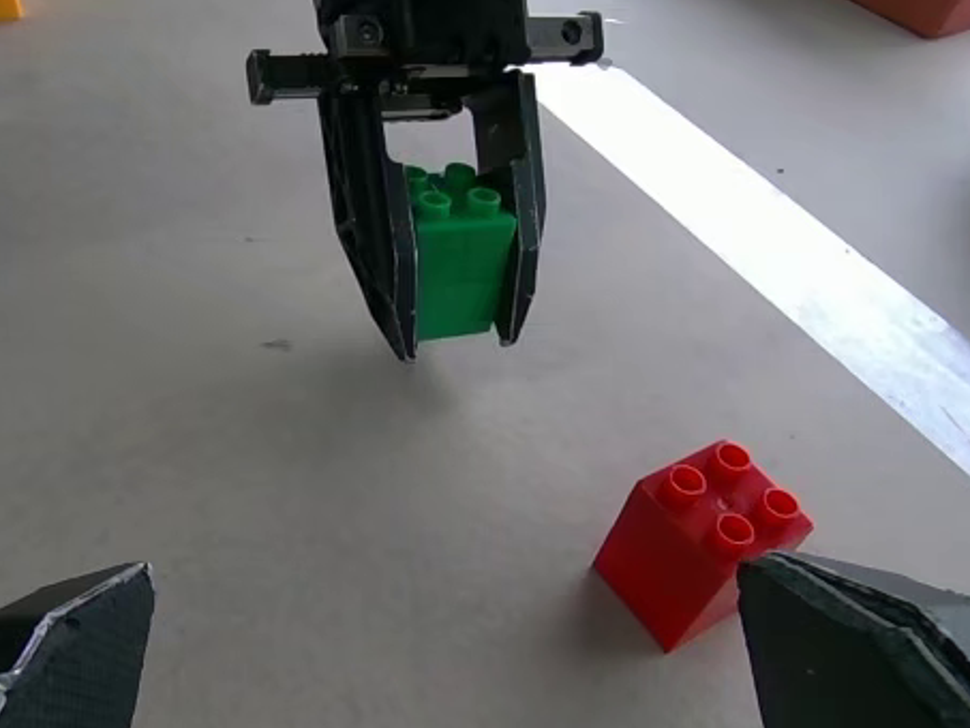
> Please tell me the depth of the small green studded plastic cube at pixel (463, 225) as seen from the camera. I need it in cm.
Measured from the camera, the small green studded plastic cube at pixel (463, 225) is 22.7 centimetres away.
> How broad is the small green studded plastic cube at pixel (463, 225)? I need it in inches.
From the image, the width of the small green studded plastic cube at pixel (463, 225) is estimated at 1.0 inches.
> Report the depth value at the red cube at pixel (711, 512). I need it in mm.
The z-distance from the camera to the red cube at pixel (711, 512) is 188 millimetres.
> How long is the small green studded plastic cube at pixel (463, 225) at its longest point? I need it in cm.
Lengthwise, the small green studded plastic cube at pixel (463, 225) comes in at around 4.7 centimetres.
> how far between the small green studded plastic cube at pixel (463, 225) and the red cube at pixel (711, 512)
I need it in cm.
The direct distance between the small green studded plastic cube at pixel (463, 225) and the red cube at pixel (711, 512) works out to 10.0 centimetres.
